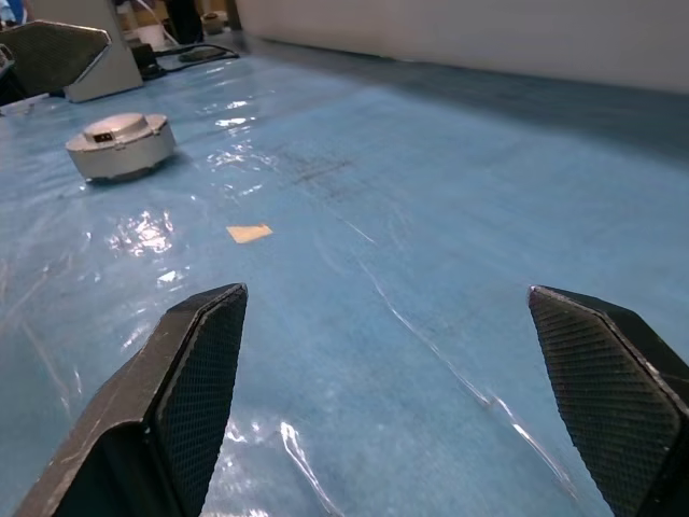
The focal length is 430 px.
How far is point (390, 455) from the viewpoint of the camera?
0.489ft

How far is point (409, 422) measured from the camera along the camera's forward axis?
0.158m

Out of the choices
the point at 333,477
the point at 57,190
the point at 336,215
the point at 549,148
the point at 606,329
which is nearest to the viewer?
the point at 606,329

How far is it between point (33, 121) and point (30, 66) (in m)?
0.620

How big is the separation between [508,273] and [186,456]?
0.193 meters

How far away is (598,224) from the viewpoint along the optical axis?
24.8cm

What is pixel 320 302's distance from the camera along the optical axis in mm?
221

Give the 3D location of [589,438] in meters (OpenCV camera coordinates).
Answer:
(0.046, 0.033, 0.078)

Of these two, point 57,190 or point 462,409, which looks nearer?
point 462,409

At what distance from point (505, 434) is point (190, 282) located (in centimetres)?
18.4

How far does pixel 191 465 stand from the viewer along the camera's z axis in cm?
6.8

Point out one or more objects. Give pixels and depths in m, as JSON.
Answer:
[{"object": "closed silver-grey motor housing", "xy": [120, 145], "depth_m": 0.371}]

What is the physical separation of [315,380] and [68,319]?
15.5 cm

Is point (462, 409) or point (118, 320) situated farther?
point (118, 320)

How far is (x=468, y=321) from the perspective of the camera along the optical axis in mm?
197

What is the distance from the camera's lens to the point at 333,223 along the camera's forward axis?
0.936ft

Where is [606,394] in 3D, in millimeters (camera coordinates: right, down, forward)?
(47, 23, 74)

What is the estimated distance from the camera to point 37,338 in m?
0.225
